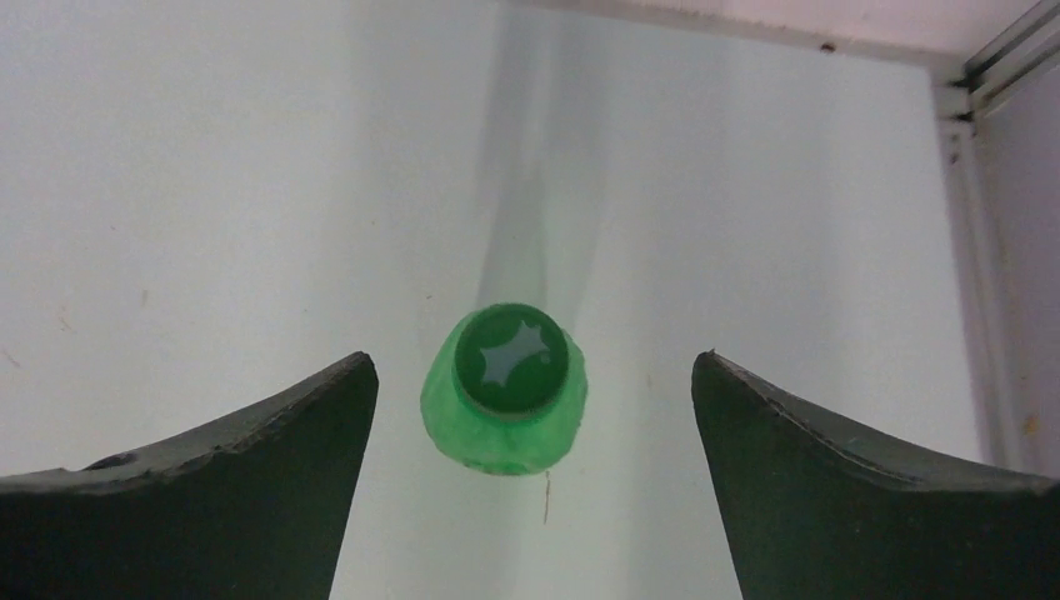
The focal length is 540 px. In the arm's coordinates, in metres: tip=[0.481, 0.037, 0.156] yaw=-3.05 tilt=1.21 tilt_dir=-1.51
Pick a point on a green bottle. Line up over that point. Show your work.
Green bottle: pixel (505, 386)
Where the gripper would land: (531, 365)
Gap right in the picture ≈ -0.008 m
Gap up in the picture ≈ -0.008 m
Picture right, in the arm's axes = (cos(yaw), sin(yaw)) = (cos(-3.05), sin(-3.05)) = (-0.996, -0.091)
Picture up, in the arm's axes = (-sin(yaw), cos(yaw)) = (0.091, -0.996)
Move = gap right · picture right + gap up · picture up = -0.008 · (-0.996, -0.091) + (-0.008) · (0.091, -0.996) = (0.007, 0.009) m
New position = tip + move = (0.481, 0.037) + (0.007, 0.009) = (0.488, 0.046) m
Length of the move = √(0.007² + 0.009²) = 0.011 m
Lined up before the move (within 0.02 m)? 0.011 < 0.02, so yes
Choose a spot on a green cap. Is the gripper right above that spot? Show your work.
Green cap: pixel (513, 353)
Where the gripper would land: (531, 365)
Gap right in the picture ≈ -0.006 m
Gap up in the picture ≈ 0.000 m
Picture right, in the arm's axes = (cos(yaw), sin(yaw)) = (cos(-3.05), sin(-3.05)) = (-0.996, -0.091)
Picture up, in the arm's axes = (-sin(yaw), cos(yaw)) = (0.091, -0.996)
Move = gap right · picture right + gap up · picture up = -0.006 · (-0.996, -0.091) + 0.000 · (0.091, -0.996) = (0.006, 0.001) m
New position = tip + move = (0.481, 0.037) + (0.006, 0.001) = (0.487, 0.038) m
Length of the move = √(0.006² + 0.001²) = 0.006 m
Lined up (within 0.02 m)? 0.006 < 0.02, so yes
